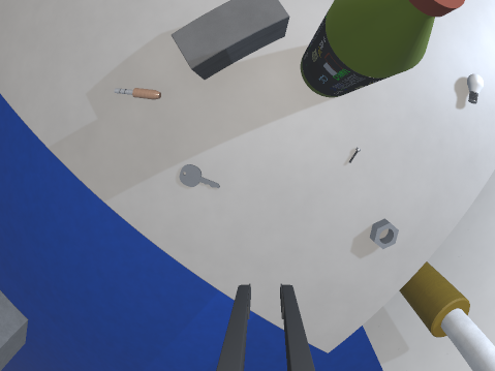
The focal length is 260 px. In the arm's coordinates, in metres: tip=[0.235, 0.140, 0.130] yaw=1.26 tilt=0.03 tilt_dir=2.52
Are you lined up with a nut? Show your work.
Nut: pixel (388, 238)
Going straight down, the gripper lands at: (264, 196)
Offset right in the image: about 0.164 m
Offset up in the image: about -0.056 m
Image right, in the arm's axes = (cos(yaw), sin(yaw)) = (cos(1.26), sin(1.26)) = (0.306, 0.952)
Image up, in the arm's axes = (-sin(yaw), cos(yaw)) = (-0.952, 0.306)
Move = offset right * image right + offset up * image up = 0.164 * (0.306, 0.952) + (-0.056) * (-0.952, 0.306) = (0.103, 0.139) m
Goal = tip + move = (0.235, 0.140) + (0.103, 0.139) = (0.338, 0.279) m
Length of the move = sqrt(0.103^2 + 0.139^2) = 0.173 m
Lined up (within 0.02 m)? 0.173 >= 0.02, so no
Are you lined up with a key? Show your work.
Key: pixel (194, 177)
Going straight down, the gripper lands at: (264, 196)
Offset right in the image: about -0.081 m
Offset up in the image: about 0.024 m
Image right, in the arm's axes = (cos(yaw), sin(yaw)) = (cos(1.26), sin(1.26)) = (0.306, 0.952)
Image up, in the arm's axes = (-sin(yaw), cos(yaw)) = (-0.952, 0.306)
Move = offset right * image right + offset up * image up = -0.081 * (0.306, 0.952) + 0.024 * (-0.952, 0.306) = (-0.048, -0.070) m
Goal = tip + move = (0.235, 0.140) + (-0.048, -0.070) = (0.187, 0.070) m
Length of the move = sqrt((-0.048)^2 + (-0.070)^2) = 0.085 m
Lined up (within 0.02 m)? 0.085 >= 0.02, so no
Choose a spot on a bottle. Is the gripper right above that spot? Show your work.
Bottle: pixel (369, 42)
Going straight down, the gripper lands at: (264, 196)
Offset right in the image: about 0.059 m
Offset up in the image: about 0.130 m
Image right, in the arm's axes = (cos(yaw), sin(yaw)) = (cos(1.26), sin(1.26)) = (0.306, 0.952)
Image up, in the arm's axes = (-sin(yaw), cos(yaw)) = (-0.952, 0.306)
Move = offset right * image right + offset up * image up = 0.059 * (0.306, 0.952) + 0.130 * (-0.952, 0.306) = (-0.106, 0.096) m
Goal = tip + move = (0.235, 0.140) + (-0.106, 0.096) = (0.129, 0.236) m
Length of the move = sqrt((-0.106)^2 + 0.096^2) = 0.143 m
Lined up (within 0.02 m)? 0.143 >= 0.02, so no
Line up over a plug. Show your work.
Plug: pixel (141, 93)
Going straight down, the gripper lands at: (264, 196)
Offset right in the image: about -0.143 m
Offset up in the image: about 0.127 m
Image right, in the arm's axes = (cos(yaw), sin(yaw)) = (cos(1.26), sin(1.26)) = (0.306, 0.952)
Image up, in the arm's axes = (-sin(yaw), cos(yaw)) = (-0.952, 0.306)
Move = offset right * image right + offset up * image up = -0.143 * (0.306, 0.952) + 0.127 * (-0.952, 0.306) = (-0.165, -0.097) m
Goal = tip + move = (0.235, 0.140) + (-0.165, -0.097) = (0.070, 0.043) m
Length of the move = sqrt((-0.165)^2 + (-0.097)^2) = 0.191 m
Lined up already (within 0.02 m)? 0.191 >= 0.02, so no
